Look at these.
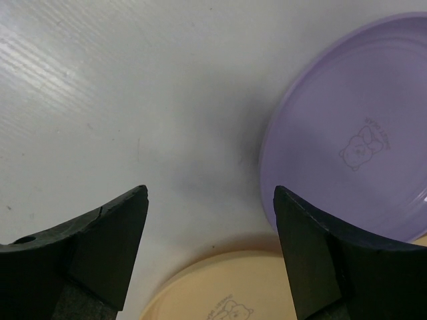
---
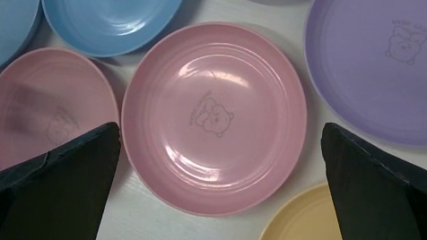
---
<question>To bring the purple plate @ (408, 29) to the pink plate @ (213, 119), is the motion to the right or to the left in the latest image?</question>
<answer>left</answer>
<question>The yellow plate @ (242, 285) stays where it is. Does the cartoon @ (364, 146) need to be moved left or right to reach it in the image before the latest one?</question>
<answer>left</answer>
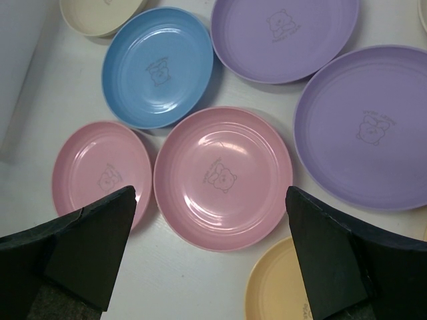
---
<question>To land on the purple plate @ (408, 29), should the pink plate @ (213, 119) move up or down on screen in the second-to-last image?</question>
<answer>up</answer>
